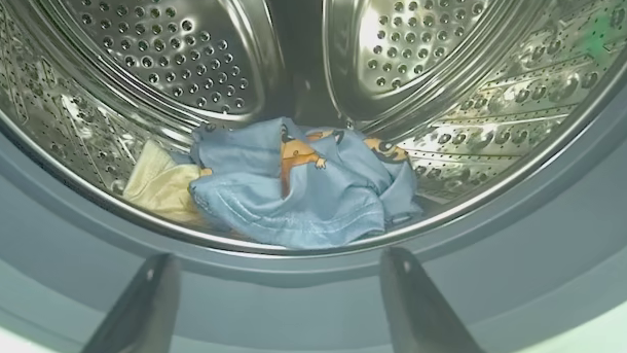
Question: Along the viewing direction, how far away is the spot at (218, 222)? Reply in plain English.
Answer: From the viewpoint of this photo, the spot at (218, 222) is 256 mm away.

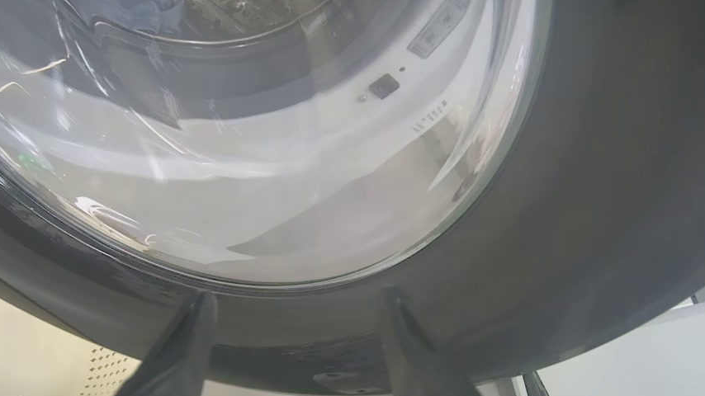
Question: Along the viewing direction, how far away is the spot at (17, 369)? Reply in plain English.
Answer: From the viewpoint of this photo, the spot at (17, 369) is 419 mm away.

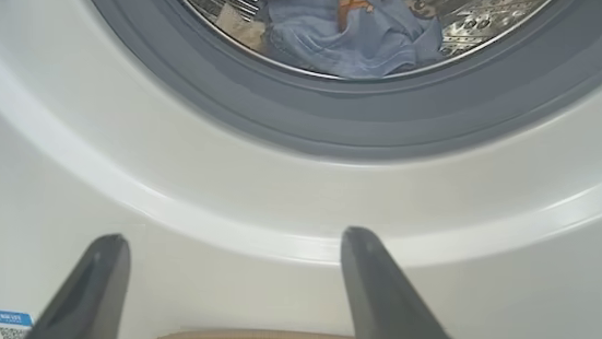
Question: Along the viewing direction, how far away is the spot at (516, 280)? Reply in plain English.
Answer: From the viewpoint of this photo, the spot at (516, 280) is 371 mm away.

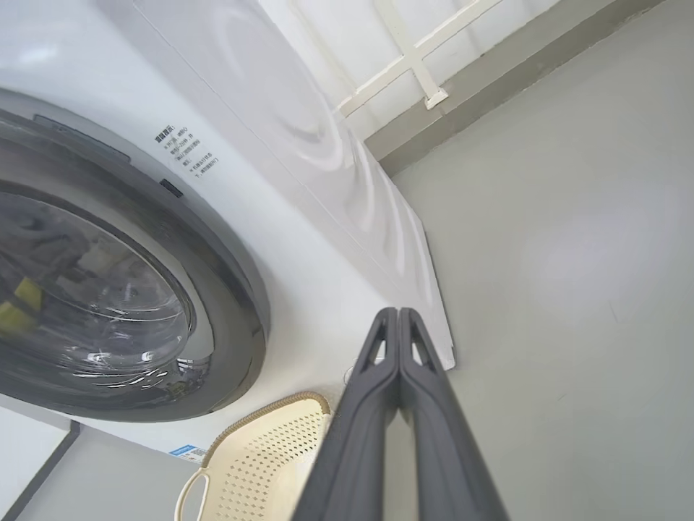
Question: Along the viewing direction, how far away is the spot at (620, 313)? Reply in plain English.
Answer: From the viewpoint of this photo, the spot at (620, 313) is 411 mm away.

